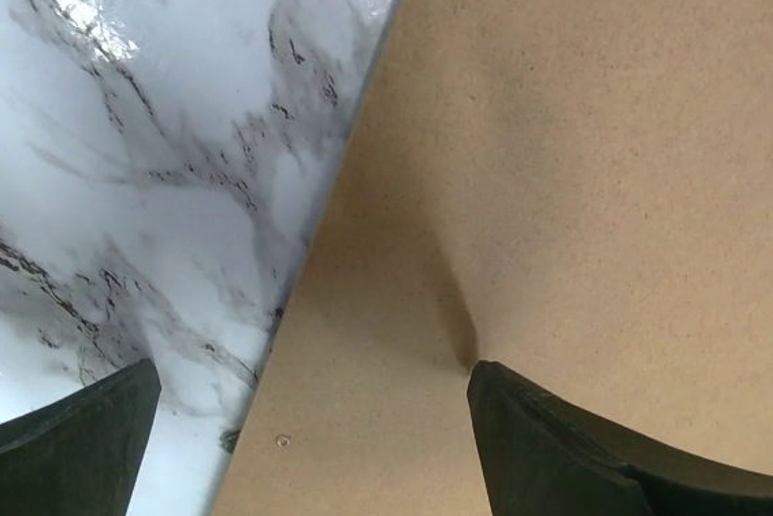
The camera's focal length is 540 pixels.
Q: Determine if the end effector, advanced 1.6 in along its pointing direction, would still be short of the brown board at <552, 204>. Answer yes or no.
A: No.
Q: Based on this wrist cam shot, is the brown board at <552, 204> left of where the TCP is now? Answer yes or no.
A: No.
